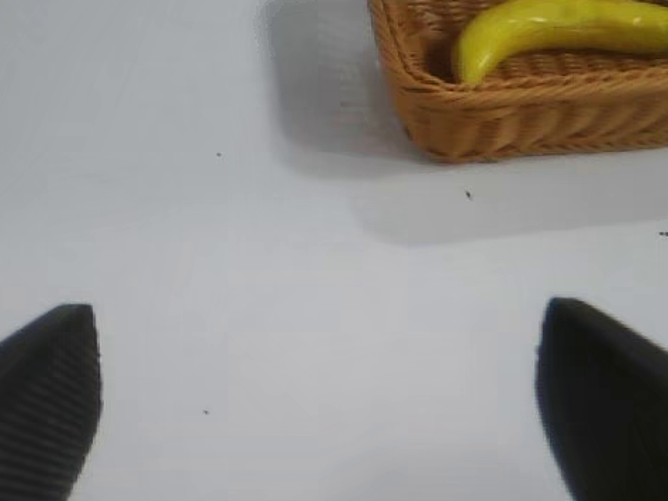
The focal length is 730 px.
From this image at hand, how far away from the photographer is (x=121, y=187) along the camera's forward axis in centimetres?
41.5

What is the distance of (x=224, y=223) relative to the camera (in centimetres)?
40.5

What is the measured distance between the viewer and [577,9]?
0.45 meters

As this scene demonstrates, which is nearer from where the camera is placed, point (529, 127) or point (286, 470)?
point (286, 470)

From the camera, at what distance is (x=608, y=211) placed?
42.1 centimetres

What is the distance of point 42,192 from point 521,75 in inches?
11.82

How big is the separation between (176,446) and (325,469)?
2.69 inches

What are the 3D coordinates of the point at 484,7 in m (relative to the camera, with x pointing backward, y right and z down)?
(-0.497, 0.105, -0.169)

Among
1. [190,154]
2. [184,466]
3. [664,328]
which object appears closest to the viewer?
[184,466]

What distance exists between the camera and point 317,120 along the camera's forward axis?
45.4cm

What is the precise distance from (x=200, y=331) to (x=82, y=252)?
82 mm

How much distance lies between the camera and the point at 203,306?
0.38 m

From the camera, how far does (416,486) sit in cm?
33.2

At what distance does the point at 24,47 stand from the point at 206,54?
0.398ft

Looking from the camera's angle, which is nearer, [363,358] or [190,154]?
[363,358]

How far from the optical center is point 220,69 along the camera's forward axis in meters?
0.48

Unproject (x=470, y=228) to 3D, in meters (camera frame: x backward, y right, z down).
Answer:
(-0.408, 0.076, -0.012)

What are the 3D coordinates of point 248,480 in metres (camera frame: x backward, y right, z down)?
(-0.331, -0.038, 0.101)

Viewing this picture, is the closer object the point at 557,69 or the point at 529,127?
the point at 529,127

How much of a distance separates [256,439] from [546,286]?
17.1 cm

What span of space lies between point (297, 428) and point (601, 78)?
227mm

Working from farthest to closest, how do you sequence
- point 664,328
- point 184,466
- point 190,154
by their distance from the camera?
point 190,154, point 664,328, point 184,466

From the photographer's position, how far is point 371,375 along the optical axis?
1.179ft
